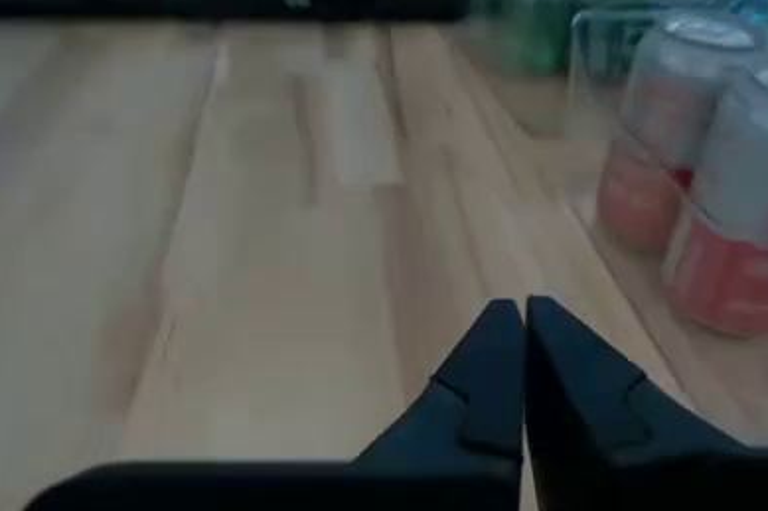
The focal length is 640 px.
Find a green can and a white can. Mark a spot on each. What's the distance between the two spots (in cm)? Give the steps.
Green can: at (532, 36), depth ≈ 55.0 cm
White can: at (699, 44), depth ≈ 30.7 cm
Difference across the image ≈ 8.5 cm
Depth difference = 55.0 − 30.7 = 24.3 cm
Total distance = √(difference across the image² + depth difference²) = √(8.5² + 24.3²) = 25.7 cm
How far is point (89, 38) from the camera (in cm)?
57.0
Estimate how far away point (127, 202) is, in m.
0.37
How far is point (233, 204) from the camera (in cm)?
37.9
